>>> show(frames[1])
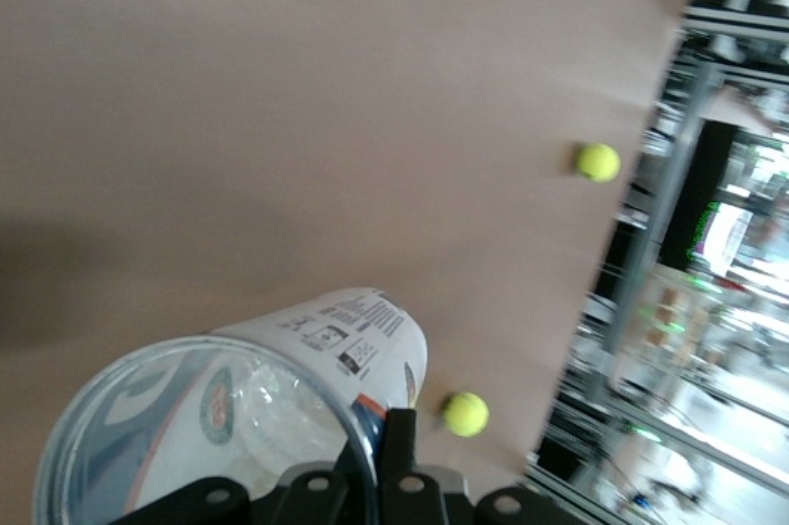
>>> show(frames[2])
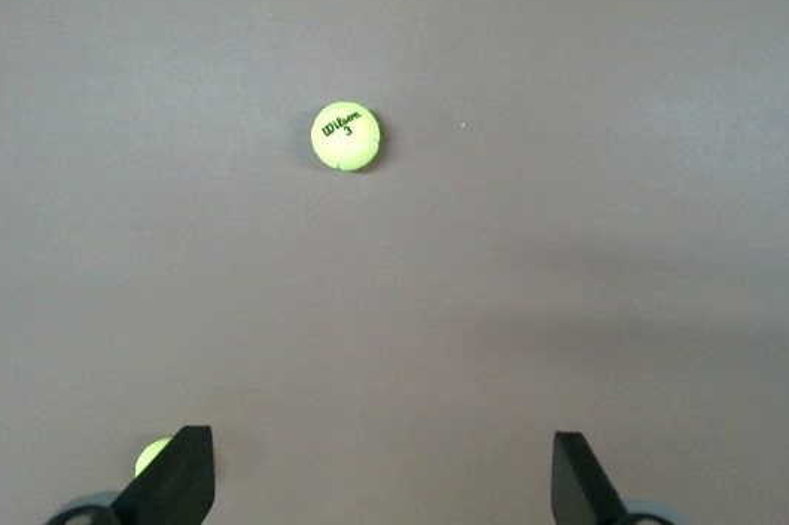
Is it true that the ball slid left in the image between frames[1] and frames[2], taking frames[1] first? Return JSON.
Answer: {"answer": "yes"}
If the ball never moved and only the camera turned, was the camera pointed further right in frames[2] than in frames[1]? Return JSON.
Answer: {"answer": "yes"}
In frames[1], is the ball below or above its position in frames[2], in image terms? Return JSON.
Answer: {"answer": "below"}
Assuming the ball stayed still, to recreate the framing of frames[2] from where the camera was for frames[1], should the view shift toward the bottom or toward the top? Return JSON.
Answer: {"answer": "toward the bottom"}
